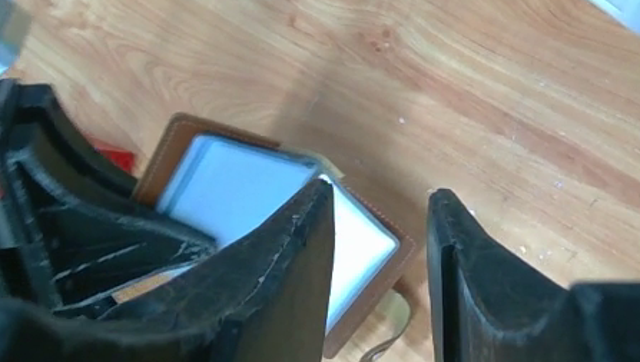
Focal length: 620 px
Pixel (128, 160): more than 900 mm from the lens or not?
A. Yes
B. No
B.
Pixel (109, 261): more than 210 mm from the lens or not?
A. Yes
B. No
A.
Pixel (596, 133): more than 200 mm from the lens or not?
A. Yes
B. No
A.
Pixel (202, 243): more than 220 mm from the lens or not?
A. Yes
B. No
A.
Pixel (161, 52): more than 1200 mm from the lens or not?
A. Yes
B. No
B.
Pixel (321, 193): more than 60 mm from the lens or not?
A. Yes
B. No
A.
